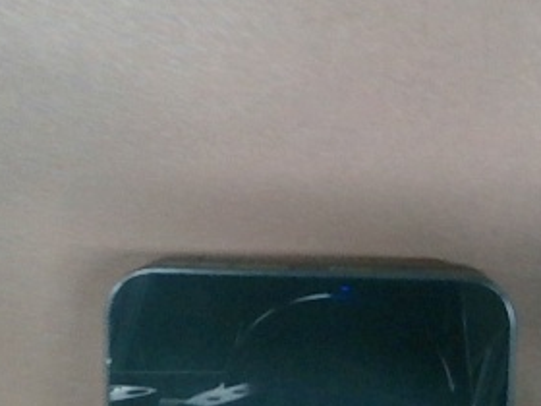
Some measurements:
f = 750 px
Depth estimate for point (223, 82), please.
14.5 cm
Give me the depth of point (395, 364).
12.5 cm
What's the depth of point (55, 138) in this frame?
14.9 cm
Point (395, 364) from point (201, 10), distance?
7.4 cm
Checking: how far is point (114, 319) from my camera right now?
13.2 cm
What's the spatial distance between point (223, 82) and point (114, 319)?
4.8 cm
Kindly provide the distance between point (55, 138) and point (151, 147).
1.8 cm
